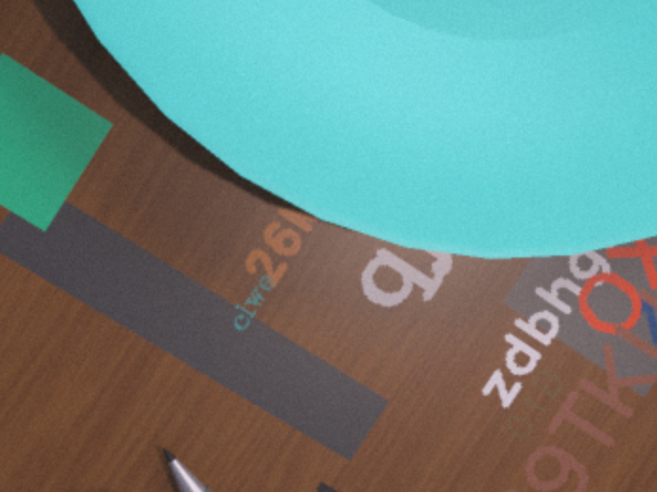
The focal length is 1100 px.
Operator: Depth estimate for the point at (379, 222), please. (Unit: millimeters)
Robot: 254mm
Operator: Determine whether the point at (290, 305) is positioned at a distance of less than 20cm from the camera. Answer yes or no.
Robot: No
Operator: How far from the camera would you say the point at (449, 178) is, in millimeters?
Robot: 263mm
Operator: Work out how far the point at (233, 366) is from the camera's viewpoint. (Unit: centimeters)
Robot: 27cm
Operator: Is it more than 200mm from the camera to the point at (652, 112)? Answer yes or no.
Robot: Yes
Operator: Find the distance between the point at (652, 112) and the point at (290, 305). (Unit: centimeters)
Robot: 10cm
